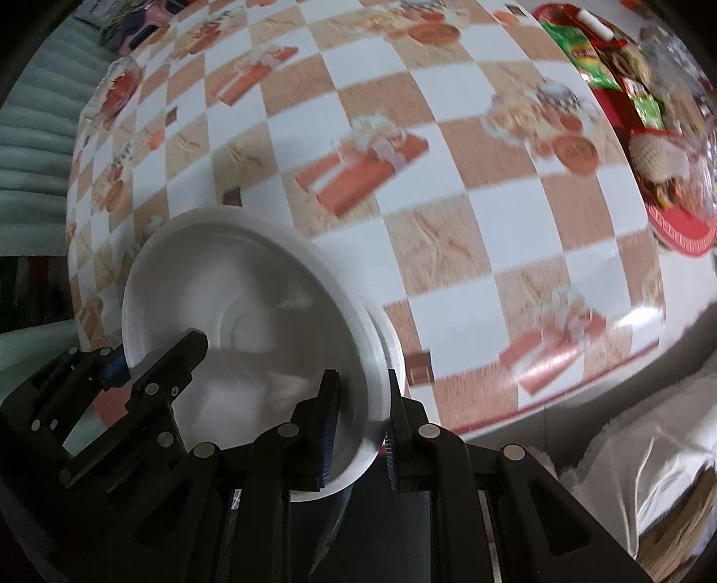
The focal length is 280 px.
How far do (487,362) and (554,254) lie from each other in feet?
0.32

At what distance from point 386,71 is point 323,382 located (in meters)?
0.24

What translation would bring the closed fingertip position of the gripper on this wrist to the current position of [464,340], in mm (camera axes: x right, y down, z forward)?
(73, -11, 60)

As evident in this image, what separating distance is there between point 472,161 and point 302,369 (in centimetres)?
18.5

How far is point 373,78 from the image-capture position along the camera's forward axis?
0.18 m

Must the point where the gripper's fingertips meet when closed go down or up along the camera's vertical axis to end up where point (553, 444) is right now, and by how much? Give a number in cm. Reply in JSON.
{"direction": "down", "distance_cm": 45.1}

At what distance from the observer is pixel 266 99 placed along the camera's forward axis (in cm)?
19.4

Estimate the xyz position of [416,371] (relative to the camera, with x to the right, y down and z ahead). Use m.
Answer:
(0.041, 0.049, 0.198)

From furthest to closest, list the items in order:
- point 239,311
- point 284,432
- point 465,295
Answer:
point 465,295
point 239,311
point 284,432

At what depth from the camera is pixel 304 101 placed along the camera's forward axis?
0.19m

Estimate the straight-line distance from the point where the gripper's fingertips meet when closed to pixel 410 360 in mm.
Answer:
77

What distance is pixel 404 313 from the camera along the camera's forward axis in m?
0.20

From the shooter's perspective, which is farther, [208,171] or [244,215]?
[208,171]

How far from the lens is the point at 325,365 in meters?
0.13

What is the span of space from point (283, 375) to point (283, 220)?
0.403 feet

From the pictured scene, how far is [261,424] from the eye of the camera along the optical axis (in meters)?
0.14

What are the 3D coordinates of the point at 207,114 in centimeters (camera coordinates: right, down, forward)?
(-16.0, -19.9, 20.3)

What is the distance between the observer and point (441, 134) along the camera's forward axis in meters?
0.18

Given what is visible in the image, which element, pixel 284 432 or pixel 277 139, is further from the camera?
pixel 277 139

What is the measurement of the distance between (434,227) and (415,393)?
0.12m

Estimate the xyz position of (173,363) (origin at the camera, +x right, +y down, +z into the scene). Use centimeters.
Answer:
(-8.8, 2.7, 10.6)

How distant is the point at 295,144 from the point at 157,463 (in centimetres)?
22.8

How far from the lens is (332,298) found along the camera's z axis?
86 mm

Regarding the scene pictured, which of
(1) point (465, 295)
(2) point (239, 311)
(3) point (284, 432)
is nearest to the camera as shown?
(3) point (284, 432)

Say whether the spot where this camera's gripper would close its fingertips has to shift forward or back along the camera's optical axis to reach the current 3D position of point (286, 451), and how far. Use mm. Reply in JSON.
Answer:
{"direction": "back", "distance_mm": 62}

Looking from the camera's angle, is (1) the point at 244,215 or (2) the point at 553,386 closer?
(1) the point at 244,215

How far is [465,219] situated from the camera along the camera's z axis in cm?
18.2
